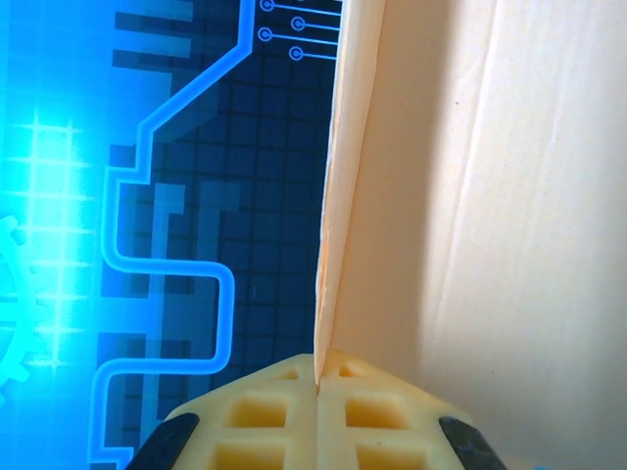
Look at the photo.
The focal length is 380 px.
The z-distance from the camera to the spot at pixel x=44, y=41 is 16.6 inches.
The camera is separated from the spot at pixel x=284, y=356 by 18.2 inches.
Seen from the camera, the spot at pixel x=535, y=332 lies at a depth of 4.2 inches.
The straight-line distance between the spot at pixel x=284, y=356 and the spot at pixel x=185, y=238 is 7.3 inches.
